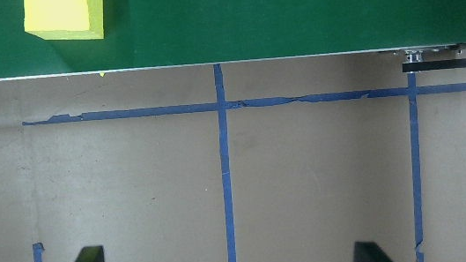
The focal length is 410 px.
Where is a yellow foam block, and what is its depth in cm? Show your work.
Pixel: (63, 8)
Endpoints: (23, 4), (102, 2)
Apparent span = sqrt((102 - 23)**2 + (4 - 2)**2) = 79 px
True span ~ 7.5 cm
Depth = focal length * true span / apparent span = 410 * 7.5 / 79 = 38.9 cm
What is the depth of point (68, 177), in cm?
51.9
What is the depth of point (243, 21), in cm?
43.4
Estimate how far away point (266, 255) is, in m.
0.522
